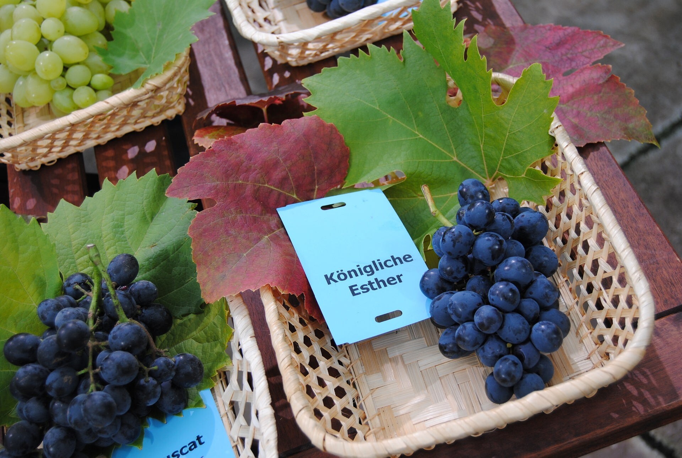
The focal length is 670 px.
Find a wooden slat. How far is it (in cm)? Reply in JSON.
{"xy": [47, 186], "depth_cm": 54.0}
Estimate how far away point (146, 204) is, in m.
0.435
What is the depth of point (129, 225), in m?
0.433
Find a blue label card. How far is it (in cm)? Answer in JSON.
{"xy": [357, 263], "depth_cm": 42.7}
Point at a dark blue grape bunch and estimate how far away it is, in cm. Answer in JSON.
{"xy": [497, 291], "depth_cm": 36.5}
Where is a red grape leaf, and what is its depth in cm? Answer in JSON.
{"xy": [255, 200], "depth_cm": 42.9}
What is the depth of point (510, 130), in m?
0.421
